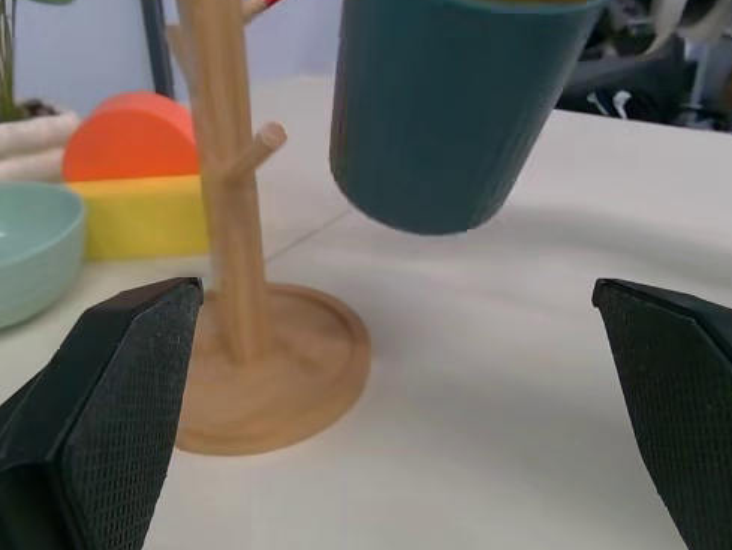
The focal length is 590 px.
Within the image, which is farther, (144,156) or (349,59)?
(144,156)

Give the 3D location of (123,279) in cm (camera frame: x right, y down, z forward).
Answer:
(-16.0, 0.3, 38.5)

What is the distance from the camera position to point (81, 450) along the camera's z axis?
0.198ft

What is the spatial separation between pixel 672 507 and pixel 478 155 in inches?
5.75

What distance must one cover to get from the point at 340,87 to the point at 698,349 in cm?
16.8

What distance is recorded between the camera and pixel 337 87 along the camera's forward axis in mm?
217

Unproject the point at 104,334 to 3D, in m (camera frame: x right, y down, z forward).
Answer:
(-0.032, 0.007, 0.071)

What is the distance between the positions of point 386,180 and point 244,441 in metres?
0.13

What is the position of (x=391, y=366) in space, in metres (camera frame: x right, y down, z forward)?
(0.013, 0.047, 0.311)

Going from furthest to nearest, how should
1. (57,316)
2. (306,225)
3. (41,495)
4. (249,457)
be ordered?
(306,225)
(57,316)
(249,457)
(41,495)

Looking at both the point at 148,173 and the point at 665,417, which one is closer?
the point at 665,417

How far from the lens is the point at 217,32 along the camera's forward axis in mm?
219

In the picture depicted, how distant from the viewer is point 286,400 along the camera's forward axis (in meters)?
0.28

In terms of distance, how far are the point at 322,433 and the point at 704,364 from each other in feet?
0.70

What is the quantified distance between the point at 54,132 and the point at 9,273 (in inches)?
8.14

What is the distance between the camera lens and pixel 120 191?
0.40 meters

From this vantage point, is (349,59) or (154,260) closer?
(349,59)

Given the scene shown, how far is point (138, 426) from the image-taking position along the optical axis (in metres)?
0.07

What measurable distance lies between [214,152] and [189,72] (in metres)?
0.03

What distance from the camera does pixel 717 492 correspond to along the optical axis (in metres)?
0.07

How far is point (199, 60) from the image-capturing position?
0.729ft

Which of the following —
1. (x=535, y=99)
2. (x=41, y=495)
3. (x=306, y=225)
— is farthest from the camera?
(x=306, y=225)

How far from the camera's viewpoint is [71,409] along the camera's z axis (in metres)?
0.06
